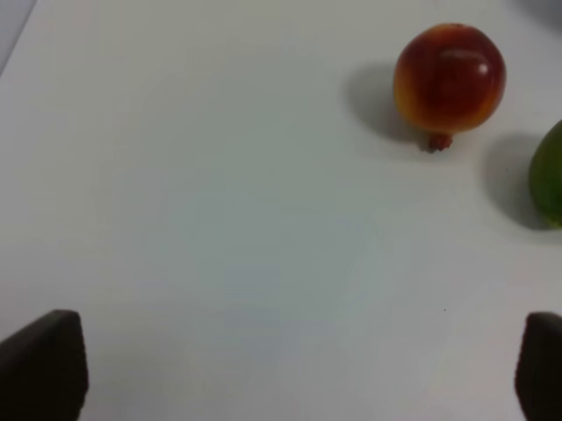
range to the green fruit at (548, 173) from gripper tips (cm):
29.6
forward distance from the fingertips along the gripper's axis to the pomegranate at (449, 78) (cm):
27.5
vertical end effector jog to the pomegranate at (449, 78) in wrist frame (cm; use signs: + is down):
-1.7
